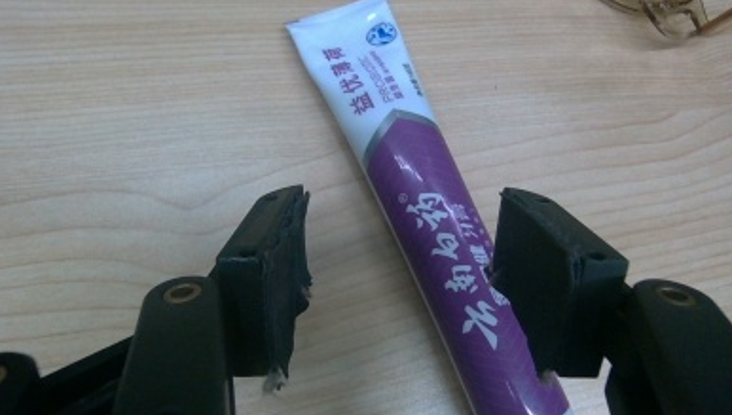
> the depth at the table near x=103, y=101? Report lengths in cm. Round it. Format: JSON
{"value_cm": 16}
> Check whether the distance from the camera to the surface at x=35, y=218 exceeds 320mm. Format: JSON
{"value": false}
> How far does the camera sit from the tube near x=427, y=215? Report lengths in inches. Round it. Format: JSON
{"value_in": 6}
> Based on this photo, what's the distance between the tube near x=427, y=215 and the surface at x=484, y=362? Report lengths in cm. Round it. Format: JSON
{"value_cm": 5}
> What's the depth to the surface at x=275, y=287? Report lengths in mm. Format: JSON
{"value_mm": 77}
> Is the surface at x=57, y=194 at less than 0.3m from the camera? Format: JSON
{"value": true}
